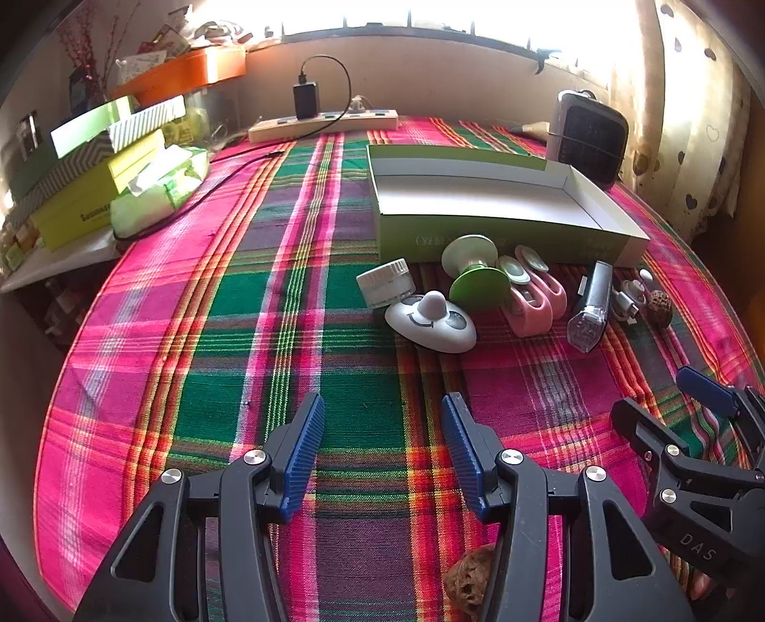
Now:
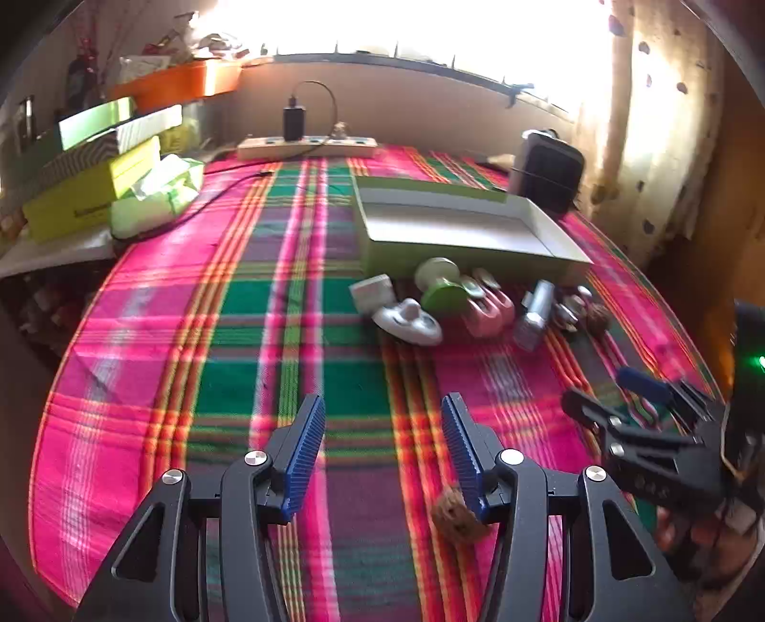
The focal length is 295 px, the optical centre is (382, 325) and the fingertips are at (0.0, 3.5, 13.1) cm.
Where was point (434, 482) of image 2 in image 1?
[453, 537]
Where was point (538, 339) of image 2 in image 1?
[596, 337]
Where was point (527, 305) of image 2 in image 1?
[582, 292]
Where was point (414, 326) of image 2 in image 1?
[437, 326]
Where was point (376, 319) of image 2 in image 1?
[389, 319]
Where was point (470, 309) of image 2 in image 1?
[513, 300]
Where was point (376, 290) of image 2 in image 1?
[390, 279]
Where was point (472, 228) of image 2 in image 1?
[508, 199]
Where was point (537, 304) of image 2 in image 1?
[593, 291]
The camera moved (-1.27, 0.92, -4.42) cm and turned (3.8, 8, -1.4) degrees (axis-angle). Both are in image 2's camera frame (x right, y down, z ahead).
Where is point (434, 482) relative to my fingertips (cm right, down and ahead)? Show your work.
In image 1: (453, 537)
Lens distortion: too large to triangulate
Estimated depth ≈ 13.1 cm
Right of the camera ≈ 2.6 cm
Down from the camera ≈ 7.9 cm
Offset = (right, down, depth) − fingertips = (2.6, 7.9, 13.1) − (0.0, 3.5, 13.1) = (2.6, 4.4, 0.0) cm
Between the fingers? no
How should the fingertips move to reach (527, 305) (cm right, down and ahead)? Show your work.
In image 1: (582, 292)
Lens distortion: too large to triangulate
Estimated depth ≈ 20.4 cm
Right of the camera ≈ 11.0 cm
Down from the camera ≈ -1.6 cm
Offset = (right, down, depth) − fingertips = (11.0, -1.6, 20.4) − (0.0, 3.5, 13.1) = (11.0, -5.1, 7.3) cm
Between the fingers? no
